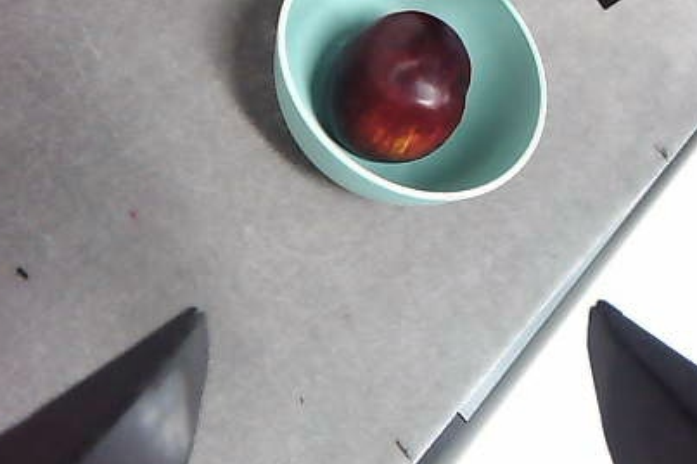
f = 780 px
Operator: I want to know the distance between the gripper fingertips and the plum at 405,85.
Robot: Around 19.8 cm
